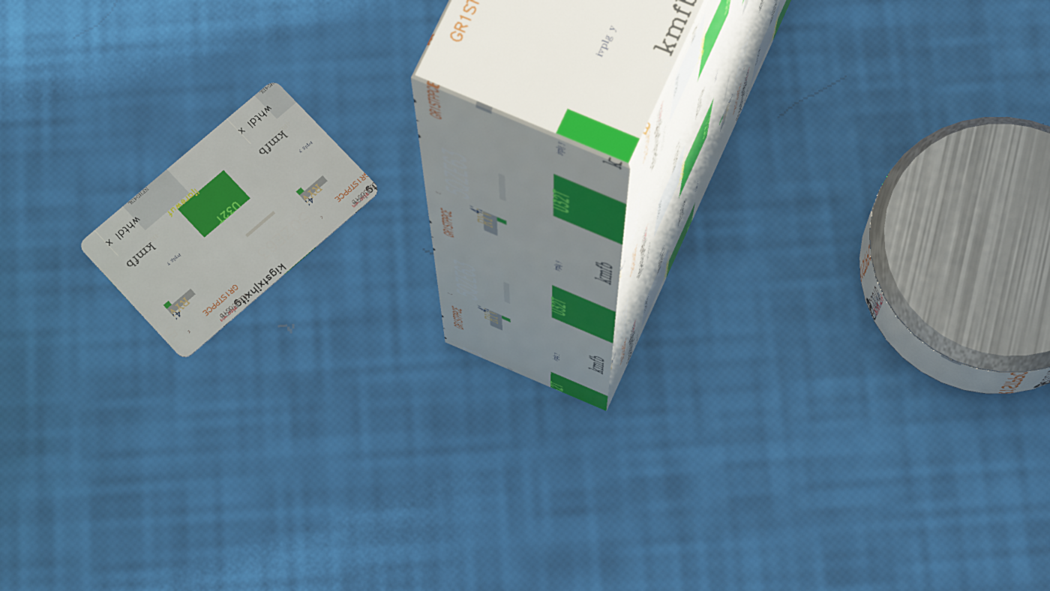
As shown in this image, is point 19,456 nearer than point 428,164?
No

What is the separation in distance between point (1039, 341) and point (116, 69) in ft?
1.042

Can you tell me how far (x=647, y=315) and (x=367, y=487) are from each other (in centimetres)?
10.6

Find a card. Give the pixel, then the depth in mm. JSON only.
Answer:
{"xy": [229, 219], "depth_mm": 834}

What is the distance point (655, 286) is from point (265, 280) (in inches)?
5.09

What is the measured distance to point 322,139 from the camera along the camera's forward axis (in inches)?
33.13

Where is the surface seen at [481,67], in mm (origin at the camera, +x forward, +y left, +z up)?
(603, 10, 54)

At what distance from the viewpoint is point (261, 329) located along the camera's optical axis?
82.3cm

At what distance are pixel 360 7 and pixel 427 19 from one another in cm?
2.3

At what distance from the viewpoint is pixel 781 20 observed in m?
0.849

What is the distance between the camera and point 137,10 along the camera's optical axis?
857mm

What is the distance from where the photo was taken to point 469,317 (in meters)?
0.780

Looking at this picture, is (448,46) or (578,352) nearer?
(448,46)

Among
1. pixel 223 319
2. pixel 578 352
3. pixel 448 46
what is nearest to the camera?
pixel 448 46

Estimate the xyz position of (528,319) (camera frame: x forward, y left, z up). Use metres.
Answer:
(0.753, -0.001, -0.007)

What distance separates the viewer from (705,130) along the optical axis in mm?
744

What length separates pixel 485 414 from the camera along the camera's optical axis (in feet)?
2.672

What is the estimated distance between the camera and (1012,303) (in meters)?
0.788
